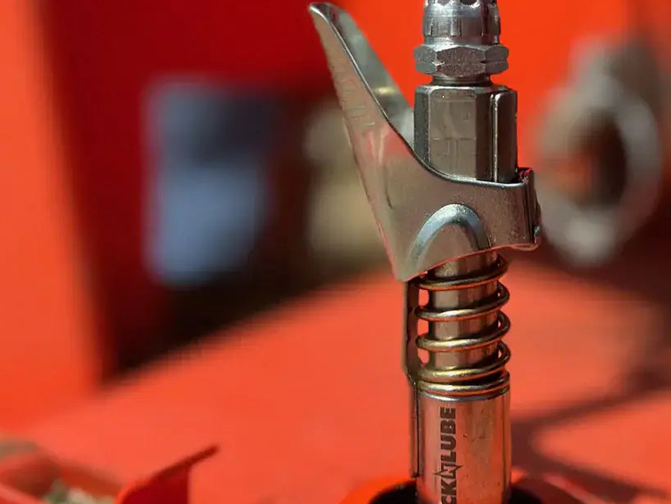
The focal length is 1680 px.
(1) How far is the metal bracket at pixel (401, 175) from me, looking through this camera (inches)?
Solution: The z-distance from the camera to the metal bracket at pixel (401, 175) is 10.4 inches.
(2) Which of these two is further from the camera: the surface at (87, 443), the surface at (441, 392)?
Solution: Comparing the surface at (441, 392) and the surface at (87, 443), the more distant object is the surface at (87, 443).
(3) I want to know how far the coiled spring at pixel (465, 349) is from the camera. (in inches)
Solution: The coiled spring at pixel (465, 349) lies at roughly 10.5 inches from the camera.
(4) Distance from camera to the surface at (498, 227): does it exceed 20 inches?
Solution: no
